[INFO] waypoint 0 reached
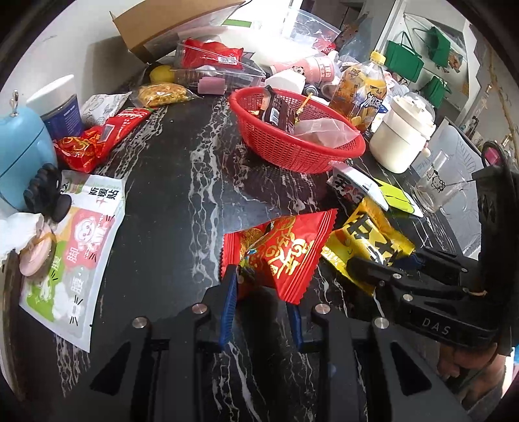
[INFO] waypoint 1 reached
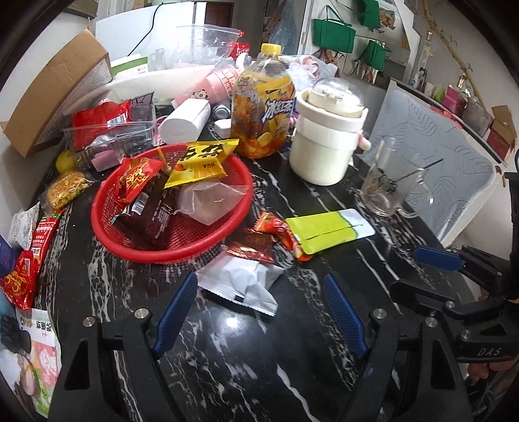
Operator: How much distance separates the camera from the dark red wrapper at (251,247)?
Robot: 18.1 centimeters
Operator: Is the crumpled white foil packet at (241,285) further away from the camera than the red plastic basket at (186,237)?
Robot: nope
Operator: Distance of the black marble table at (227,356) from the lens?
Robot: 14.1 centimeters
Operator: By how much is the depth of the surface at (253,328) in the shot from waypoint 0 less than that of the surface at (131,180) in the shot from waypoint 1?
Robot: 4.8 centimeters
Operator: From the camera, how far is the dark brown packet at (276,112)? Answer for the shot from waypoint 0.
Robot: 21.1 centimeters
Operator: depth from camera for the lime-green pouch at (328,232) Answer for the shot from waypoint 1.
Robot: 22.9 centimeters
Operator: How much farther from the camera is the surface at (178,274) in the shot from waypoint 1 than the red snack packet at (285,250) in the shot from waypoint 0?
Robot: 9.4 centimeters
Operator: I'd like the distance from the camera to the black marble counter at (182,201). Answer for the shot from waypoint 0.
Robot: 17.0 centimeters
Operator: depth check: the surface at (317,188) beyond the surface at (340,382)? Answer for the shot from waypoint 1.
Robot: yep
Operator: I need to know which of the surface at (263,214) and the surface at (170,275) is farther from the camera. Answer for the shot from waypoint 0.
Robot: the surface at (263,214)
